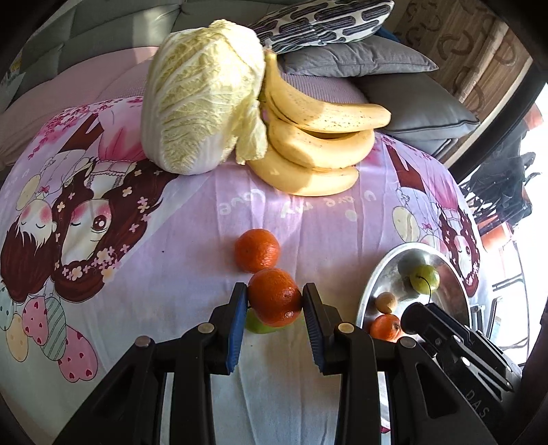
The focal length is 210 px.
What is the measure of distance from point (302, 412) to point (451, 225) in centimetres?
39.9

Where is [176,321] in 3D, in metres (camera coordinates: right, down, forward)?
(-0.084, 0.075, 0.160)

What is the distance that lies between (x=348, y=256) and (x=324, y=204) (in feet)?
0.230

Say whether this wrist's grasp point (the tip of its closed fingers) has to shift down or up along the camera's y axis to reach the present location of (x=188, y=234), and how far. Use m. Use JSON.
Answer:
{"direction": "up", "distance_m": 0.036}

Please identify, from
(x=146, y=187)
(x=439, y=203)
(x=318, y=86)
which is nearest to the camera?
(x=146, y=187)

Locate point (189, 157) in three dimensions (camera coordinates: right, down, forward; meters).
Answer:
(-0.080, -0.075, 0.179)

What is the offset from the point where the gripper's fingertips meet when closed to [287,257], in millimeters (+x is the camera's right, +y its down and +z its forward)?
(15, -13, 78)

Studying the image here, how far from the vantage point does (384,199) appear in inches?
10.91

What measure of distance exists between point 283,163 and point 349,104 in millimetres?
109

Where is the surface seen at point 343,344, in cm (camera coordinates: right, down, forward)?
(2.8, 4.3, 7.2)

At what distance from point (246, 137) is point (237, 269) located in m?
0.117

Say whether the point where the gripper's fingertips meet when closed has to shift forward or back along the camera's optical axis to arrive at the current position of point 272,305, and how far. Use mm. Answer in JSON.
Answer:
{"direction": "back", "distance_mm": 22}

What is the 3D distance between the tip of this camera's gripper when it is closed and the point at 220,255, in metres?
0.081

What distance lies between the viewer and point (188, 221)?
200mm

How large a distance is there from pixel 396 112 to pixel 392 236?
0.344m

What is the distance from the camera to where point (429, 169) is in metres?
0.362

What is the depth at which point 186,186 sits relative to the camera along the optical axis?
218mm

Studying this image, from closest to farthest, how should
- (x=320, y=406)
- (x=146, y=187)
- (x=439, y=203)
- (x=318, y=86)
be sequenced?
1. (x=320, y=406)
2. (x=146, y=187)
3. (x=439, y=203)
4. (x=318, y=86)

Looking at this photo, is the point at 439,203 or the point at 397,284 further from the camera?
the point at 439,203

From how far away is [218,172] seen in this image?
0.232m

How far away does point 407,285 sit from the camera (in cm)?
22.7

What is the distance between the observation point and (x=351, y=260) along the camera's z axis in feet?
0.725

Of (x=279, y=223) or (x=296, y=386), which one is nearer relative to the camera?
(x=296, y=386)

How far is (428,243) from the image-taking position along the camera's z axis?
0.257 m

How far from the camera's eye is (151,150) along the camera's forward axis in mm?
172

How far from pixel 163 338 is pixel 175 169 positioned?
17.0 cm

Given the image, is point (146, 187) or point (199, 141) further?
point (146, 187)
